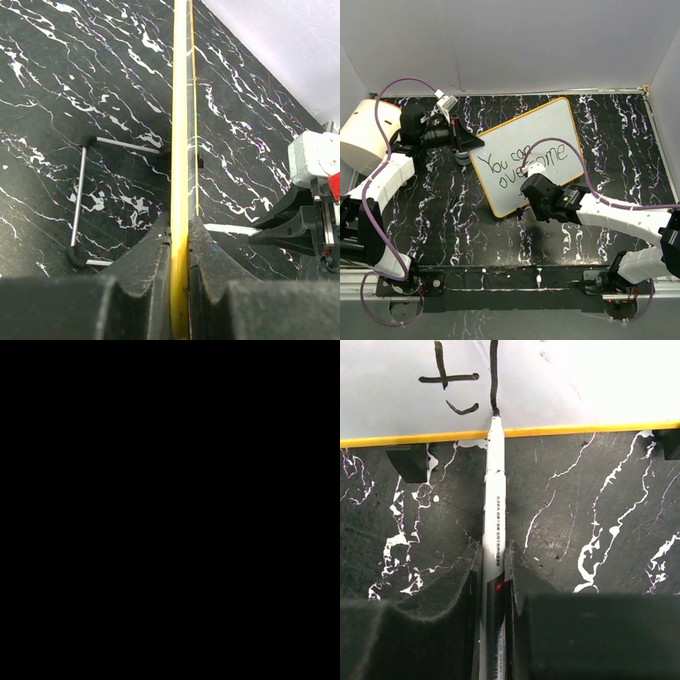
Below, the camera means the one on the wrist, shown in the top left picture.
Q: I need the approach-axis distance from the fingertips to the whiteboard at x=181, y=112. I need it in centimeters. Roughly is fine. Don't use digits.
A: Three centimetres
